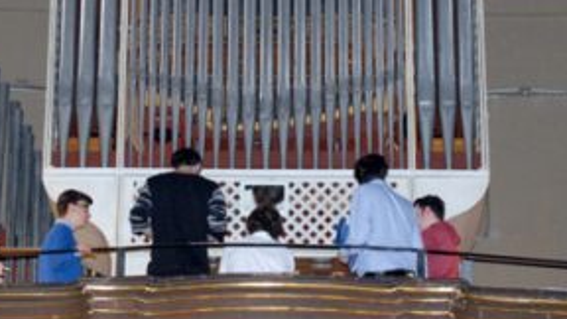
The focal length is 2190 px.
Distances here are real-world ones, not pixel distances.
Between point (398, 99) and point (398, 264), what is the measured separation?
2.62 m

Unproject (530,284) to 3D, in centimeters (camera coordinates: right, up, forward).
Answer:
(180, -91, 1596)

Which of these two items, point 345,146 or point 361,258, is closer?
point 361,258

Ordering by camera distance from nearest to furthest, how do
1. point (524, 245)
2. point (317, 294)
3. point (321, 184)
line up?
point (317, 294), point (321, 184), point (524, 245)

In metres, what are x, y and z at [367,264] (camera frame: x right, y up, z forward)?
(0.41, -0.51, 10.70)

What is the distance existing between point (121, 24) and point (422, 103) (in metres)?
1.91

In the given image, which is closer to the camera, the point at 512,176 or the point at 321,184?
the point at 321,184

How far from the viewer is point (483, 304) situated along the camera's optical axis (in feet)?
35.0

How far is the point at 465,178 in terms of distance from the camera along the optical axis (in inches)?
505

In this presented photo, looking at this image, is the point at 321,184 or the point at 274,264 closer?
the point at 274,264

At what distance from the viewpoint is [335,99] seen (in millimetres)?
13205

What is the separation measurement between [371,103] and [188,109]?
43.5 inches

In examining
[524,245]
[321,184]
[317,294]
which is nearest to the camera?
[317,294]

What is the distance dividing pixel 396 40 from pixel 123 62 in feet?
5.53

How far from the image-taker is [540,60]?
16337mm

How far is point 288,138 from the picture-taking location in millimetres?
13110

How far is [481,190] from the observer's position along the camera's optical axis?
12.8m

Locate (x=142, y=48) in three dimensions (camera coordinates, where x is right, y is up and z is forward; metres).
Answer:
(-0.86, 0.68, 13.34)

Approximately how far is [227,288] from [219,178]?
8.09ft

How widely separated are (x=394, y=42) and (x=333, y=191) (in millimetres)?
1138

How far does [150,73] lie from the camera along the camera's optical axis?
1327 cm

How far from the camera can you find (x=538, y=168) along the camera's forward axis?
16014 mm

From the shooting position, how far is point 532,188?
52.2 feet
